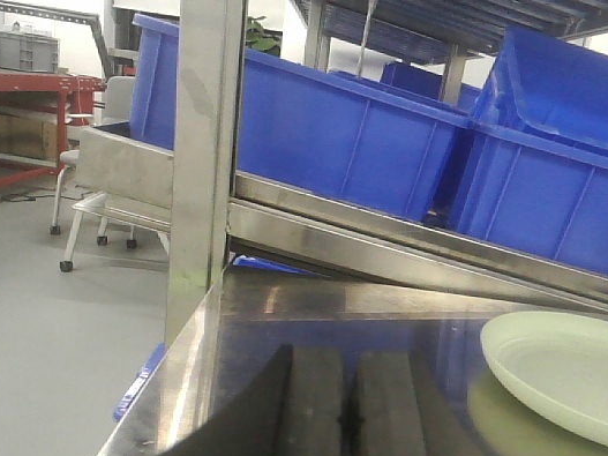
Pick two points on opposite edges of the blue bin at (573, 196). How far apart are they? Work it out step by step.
Actual size ≈ 14.6 cm
Opposite edges: (555, 259), (586, 152)
Size in pixels = √((586 - 555)² + (259 - 152)²) = 111 px
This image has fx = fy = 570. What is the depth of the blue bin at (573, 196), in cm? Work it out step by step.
Depth = focal length × actual size / size in pixels = 570 × 14.6 / 111 = 75.0 cm
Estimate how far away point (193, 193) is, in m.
0.62
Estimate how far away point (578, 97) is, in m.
1.00
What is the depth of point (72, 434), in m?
1.44
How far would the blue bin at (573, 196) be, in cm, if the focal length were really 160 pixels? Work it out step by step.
Depth = focal length × actual size / size in pixels = 160 × 14.6 / 111 = 21.0 cm
